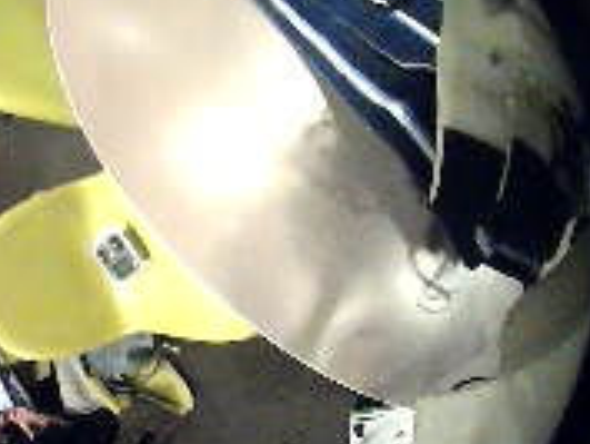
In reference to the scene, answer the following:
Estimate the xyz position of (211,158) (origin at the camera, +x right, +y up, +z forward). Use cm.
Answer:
(-5.4, 4.4, 16.5)

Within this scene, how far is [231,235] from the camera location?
0.18 m

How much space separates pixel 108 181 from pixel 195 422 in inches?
64.24

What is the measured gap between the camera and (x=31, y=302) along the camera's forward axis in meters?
0.35

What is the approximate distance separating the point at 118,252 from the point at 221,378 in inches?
38.94

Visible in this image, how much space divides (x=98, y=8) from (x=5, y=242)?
0.56 metres

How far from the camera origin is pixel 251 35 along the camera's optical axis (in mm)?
143

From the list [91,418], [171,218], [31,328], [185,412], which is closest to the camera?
[171,218]

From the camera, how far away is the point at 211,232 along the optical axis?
0.583ft

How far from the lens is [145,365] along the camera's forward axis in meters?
1.01

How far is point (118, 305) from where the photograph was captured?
582 mm

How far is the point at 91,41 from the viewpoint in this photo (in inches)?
5.68

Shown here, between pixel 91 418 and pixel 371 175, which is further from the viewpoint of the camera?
pixel 91 418

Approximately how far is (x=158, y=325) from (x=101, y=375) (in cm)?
65.5

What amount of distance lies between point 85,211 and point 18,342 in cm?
40.6

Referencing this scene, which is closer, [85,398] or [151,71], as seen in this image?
[151,71]

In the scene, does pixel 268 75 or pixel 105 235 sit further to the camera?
pixel 105 235

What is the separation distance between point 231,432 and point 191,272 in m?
1.65

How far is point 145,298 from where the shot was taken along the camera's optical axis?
0.58 metres

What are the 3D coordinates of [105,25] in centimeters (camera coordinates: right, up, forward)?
(-13.8, 18.3, 14.1)

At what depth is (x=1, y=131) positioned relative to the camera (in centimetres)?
97.8

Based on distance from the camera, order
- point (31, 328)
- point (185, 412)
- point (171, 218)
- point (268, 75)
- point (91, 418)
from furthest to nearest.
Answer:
point (185, 412), point (91, 418), point (31, 328), point (171, 218), point (268, 75)

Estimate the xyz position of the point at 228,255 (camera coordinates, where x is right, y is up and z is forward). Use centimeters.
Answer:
(-4.7, -2.4, 18.0)
